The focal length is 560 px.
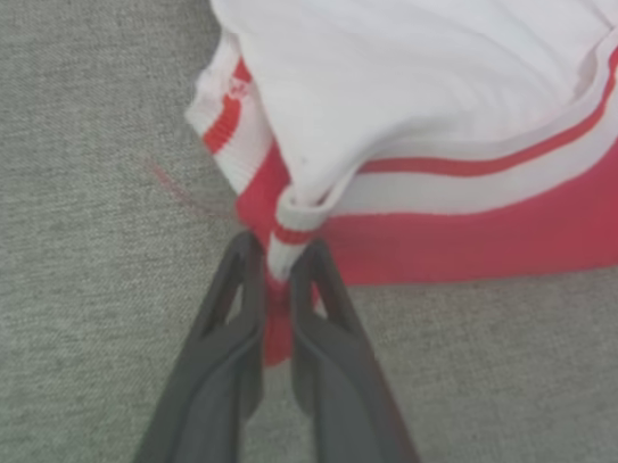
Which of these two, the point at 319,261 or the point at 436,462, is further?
the point at 436,462

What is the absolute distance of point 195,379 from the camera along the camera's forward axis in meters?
0.071

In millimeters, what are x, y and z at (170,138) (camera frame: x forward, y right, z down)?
(156, -39, -26)

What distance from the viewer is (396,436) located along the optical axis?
6.5 centimetres

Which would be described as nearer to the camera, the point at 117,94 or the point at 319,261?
the point at 319,261

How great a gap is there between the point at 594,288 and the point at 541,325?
0.021m

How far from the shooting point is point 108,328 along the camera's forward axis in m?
0.140

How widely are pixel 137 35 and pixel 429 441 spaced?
0.460 feet

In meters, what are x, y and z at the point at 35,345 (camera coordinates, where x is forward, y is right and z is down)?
(0.136, -0.066, 0.028)

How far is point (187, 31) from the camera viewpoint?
166 mm

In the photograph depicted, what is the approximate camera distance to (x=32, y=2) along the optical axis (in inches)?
6.43

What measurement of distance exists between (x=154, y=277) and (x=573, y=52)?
132 mm

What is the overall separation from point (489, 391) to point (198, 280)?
82 millimetres

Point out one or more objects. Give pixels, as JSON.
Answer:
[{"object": "garment", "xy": [437, 100]}]

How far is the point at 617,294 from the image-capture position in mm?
162

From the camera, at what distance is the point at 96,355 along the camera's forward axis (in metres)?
0.138

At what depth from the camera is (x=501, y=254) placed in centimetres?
15.4

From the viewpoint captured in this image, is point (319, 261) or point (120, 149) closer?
point (319, 261)
